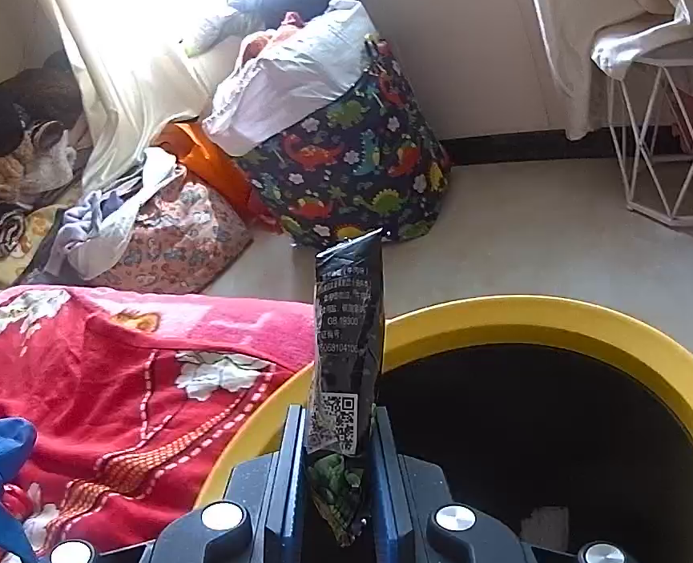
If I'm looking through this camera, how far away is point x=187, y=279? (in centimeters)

The depth is 149.4 centimeters.

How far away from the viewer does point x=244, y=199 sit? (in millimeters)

1763 millimeters from the camera.

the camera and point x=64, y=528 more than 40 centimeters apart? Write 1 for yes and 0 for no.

0

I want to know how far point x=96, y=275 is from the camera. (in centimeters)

137.9 centimeters.

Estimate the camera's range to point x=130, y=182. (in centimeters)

Point x=130, y=182 sits about 148.5 centimeters away.

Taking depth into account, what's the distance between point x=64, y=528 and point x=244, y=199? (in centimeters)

approx 158.0 centimeters

